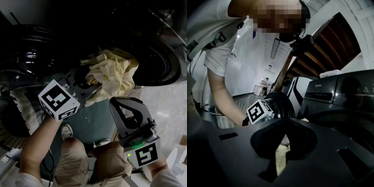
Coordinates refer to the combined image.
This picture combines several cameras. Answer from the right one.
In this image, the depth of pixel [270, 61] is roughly 11.3 feet.
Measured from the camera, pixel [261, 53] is 7.9 feet away.
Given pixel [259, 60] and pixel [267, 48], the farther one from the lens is pixel [259, 60].
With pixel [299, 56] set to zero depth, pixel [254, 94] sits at 9.7 feet.
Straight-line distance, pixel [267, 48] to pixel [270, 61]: 3.8 feet.
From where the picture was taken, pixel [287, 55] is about 7.9 feet away.
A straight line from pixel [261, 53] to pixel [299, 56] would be 7.3 feet long.
